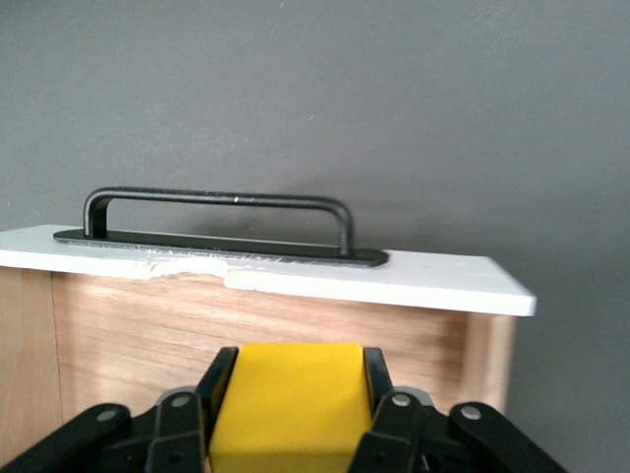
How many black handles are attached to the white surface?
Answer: Just one
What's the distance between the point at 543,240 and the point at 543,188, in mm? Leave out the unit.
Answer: 45
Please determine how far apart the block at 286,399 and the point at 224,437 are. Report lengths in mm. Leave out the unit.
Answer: 22
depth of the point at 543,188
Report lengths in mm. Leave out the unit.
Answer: 319
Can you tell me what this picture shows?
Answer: A robot gripper holds a yellow block in front of an open wooden drawer or box whose chipped white front edge has a black handle, against a grey background.
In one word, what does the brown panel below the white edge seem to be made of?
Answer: Wood
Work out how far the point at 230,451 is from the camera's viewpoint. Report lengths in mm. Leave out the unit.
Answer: 105
